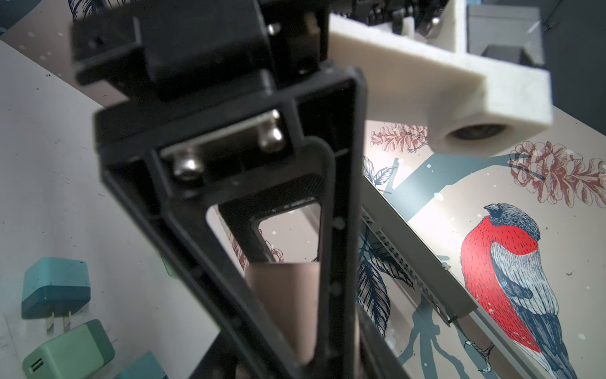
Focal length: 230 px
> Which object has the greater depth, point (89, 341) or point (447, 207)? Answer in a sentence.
Point (447, 207) is more distant.
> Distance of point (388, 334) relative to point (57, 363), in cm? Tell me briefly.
Approximately 58.0 centimeters.
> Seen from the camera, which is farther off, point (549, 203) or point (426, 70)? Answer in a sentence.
My answer is point (549, 203).
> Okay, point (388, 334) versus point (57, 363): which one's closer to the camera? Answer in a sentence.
It's point (57, 363).
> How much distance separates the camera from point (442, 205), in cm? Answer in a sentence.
Its depth is about 61.0 centimeters.
